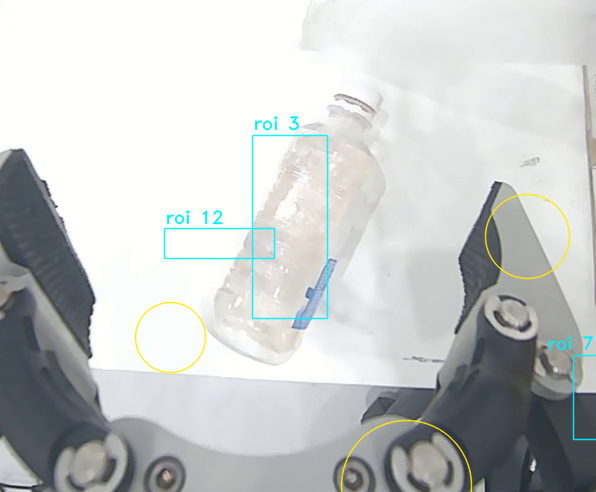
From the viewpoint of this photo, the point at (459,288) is 32 cm away.
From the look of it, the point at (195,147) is 33 cm from the camera.
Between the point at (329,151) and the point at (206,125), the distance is 12 cm.
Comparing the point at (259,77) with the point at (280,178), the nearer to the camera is the point at (280,178).
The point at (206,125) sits 33 cm from the camera.
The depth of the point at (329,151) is 26 cm.
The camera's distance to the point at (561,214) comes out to 31 cm.
